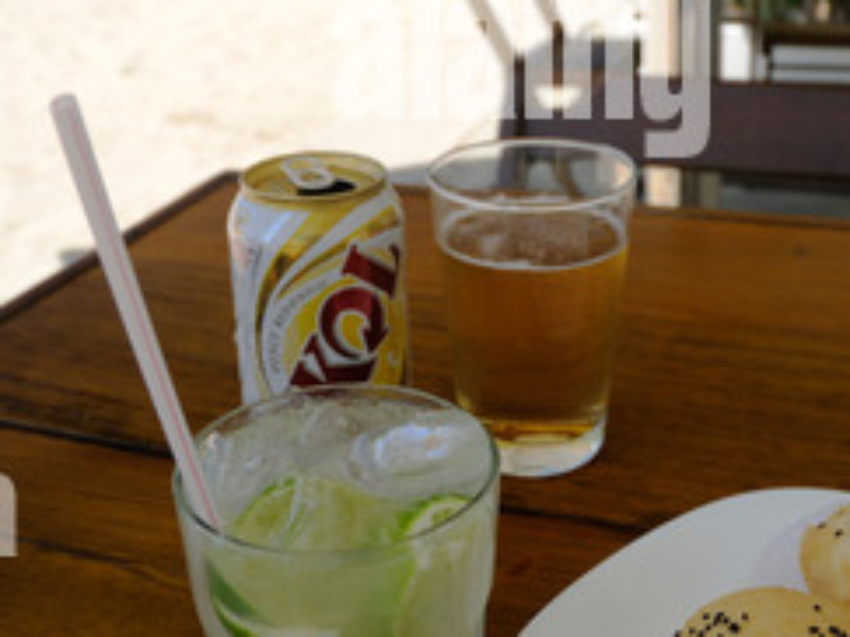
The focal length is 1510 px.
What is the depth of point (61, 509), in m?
0.553
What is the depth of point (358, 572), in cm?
38.2
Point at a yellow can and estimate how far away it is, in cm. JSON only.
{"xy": [316, 274], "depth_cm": 53.5}
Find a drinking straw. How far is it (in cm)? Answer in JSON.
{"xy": [131, 299], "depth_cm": 42.2}
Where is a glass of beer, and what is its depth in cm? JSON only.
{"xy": [533, 292], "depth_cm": 55.8}
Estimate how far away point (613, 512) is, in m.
0.540
